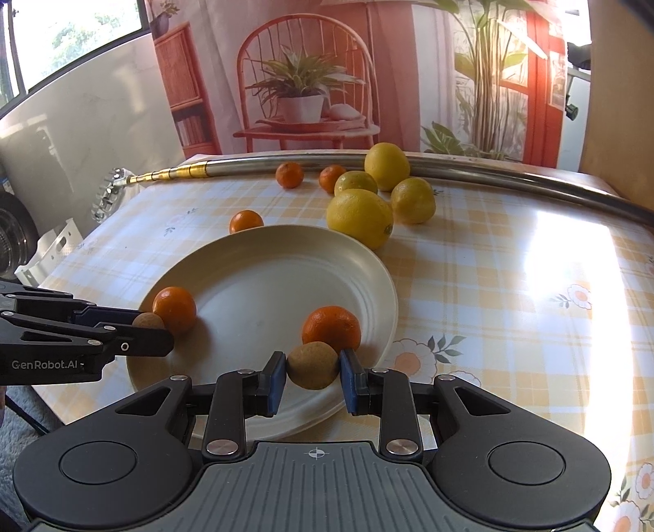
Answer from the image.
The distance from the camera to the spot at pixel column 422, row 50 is 20.8 inches.
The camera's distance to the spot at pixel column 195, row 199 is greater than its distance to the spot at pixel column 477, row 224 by 5.7 inches.
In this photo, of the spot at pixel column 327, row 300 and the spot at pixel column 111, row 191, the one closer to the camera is the spot at pixel column 327, row 300.
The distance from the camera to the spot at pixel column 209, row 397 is 3.4 inches.
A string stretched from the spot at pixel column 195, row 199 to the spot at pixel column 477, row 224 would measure 15.3 inches.
